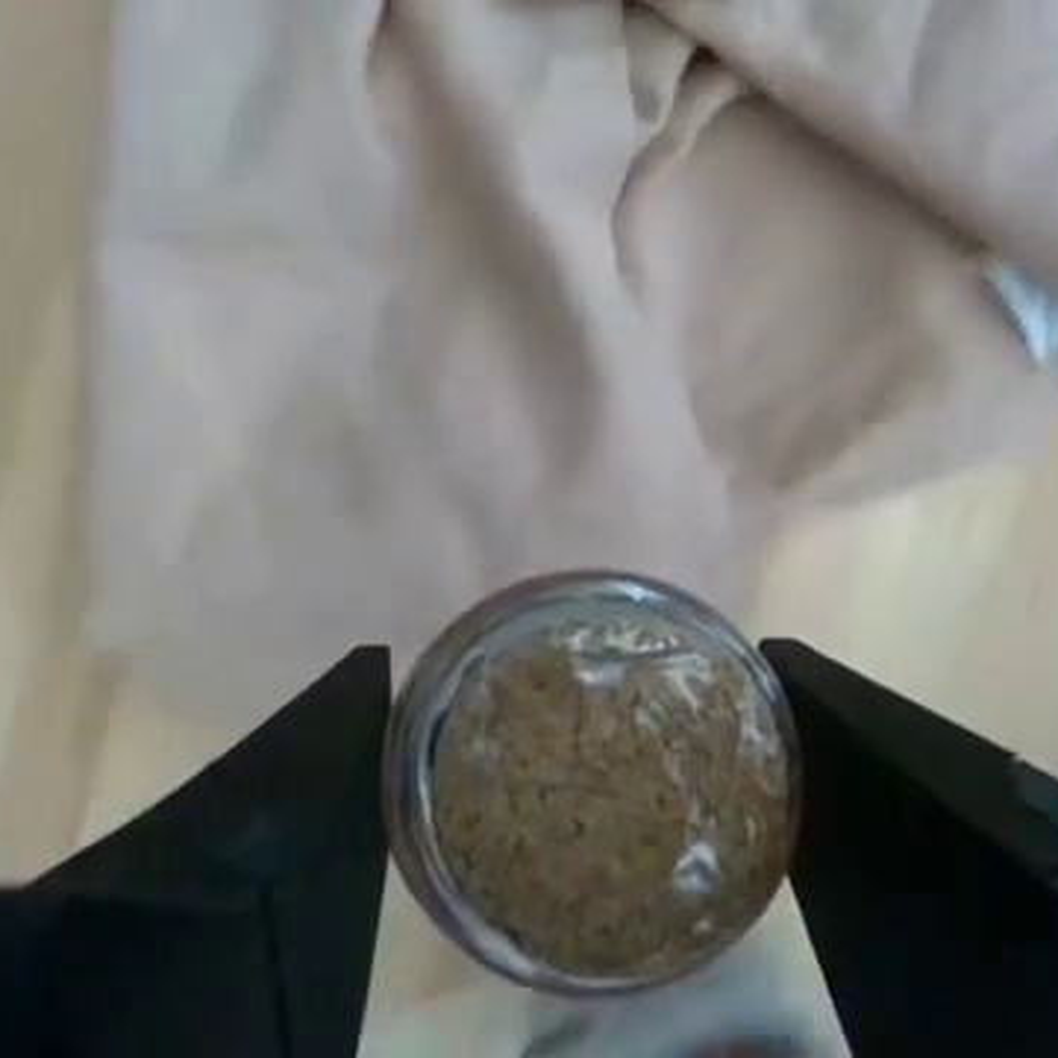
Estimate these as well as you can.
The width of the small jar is 3.7 cm.
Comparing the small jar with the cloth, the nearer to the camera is the small jar.
